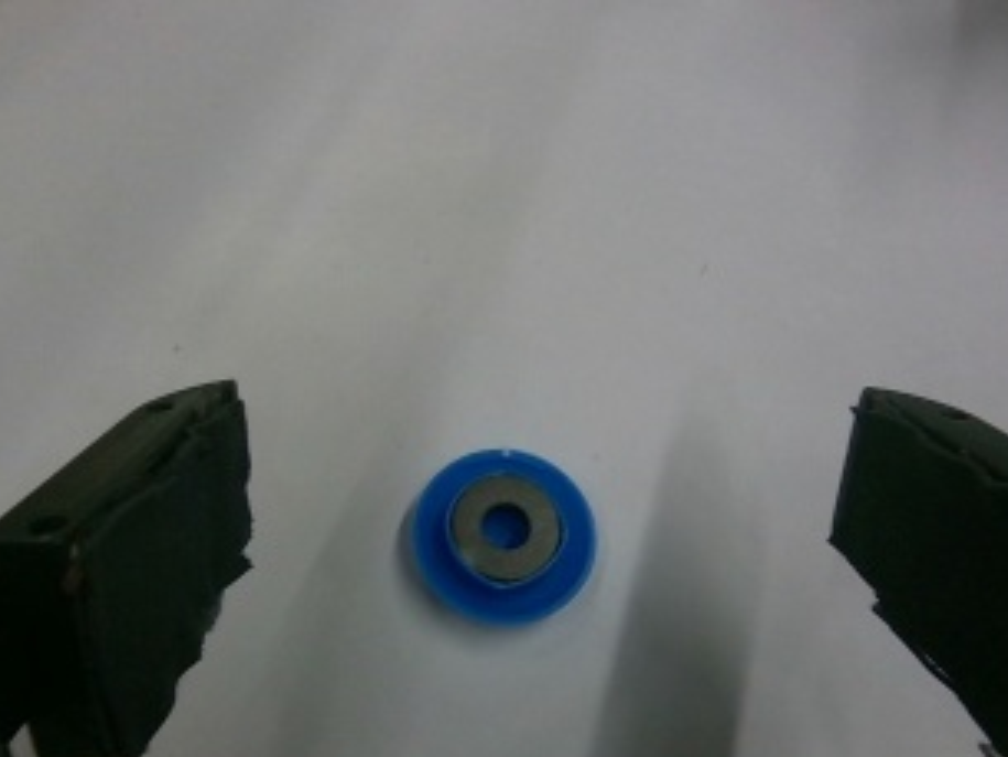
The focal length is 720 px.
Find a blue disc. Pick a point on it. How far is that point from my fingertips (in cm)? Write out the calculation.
Where the fingertips would meet: pixel (541, 437), depth ≈ 11.2 cm
Blue disc: pixel (517, 593), depth ≈ 11.1 cm
Ahead = object depth - fingertip depth = 11.1 - 11.2 = -0.1 cm
Right of the fingertips ≈ -0.4 cm
Down from the fingertips ≈ 2.4 cm
Distance = sqrt(ahead^2 + right^2 + down^2) = sqrt((-0.1)^2 + (-0.4)^2 + 2.4^2) = 2.4 cm
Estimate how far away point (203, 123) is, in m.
0.16
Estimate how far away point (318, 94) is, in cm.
17.1
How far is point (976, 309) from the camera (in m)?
0.15
